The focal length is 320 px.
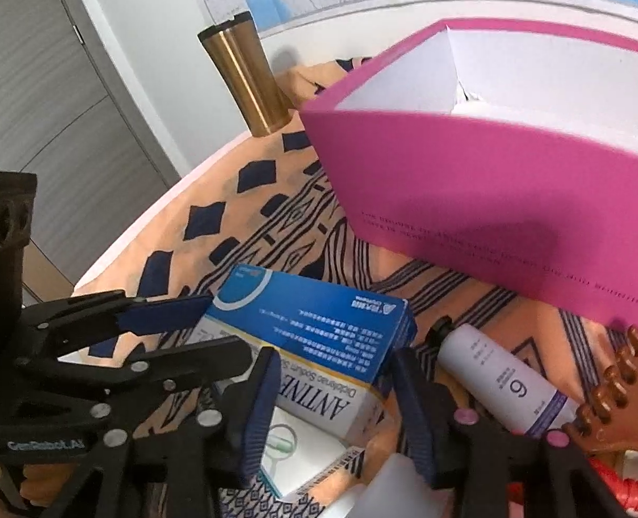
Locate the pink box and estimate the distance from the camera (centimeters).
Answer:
[531,208], 11.4 centimeters

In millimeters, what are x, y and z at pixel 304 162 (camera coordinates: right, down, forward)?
(-17, -108, 351)

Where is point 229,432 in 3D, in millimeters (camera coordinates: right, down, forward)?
(-23, 43, 70)

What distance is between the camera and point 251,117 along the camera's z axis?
1.476ft

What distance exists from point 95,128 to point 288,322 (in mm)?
1364

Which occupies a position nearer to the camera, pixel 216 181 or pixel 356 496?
pixel 356 496

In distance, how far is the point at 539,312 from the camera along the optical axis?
147mm

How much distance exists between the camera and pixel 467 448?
0.060m

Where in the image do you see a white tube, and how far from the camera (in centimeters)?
[500, 381], 11.7 centimeters

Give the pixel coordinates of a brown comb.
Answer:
(620, 408)

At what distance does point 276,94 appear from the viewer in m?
0.439

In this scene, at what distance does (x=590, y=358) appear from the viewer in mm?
116

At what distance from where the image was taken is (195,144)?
111.7 cm

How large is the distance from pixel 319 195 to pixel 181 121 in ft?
3.377

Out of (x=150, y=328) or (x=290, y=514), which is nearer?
(x=290, y=514)

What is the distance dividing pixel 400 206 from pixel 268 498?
17.2 centimetres

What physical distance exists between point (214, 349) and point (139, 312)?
0.066 metres

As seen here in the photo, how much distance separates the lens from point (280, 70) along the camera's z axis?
1.824 ft

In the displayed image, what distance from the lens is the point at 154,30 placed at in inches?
27.84

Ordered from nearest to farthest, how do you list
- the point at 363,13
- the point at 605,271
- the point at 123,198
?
the point at 605,271 → the point at 363,13 → the point at 123,198
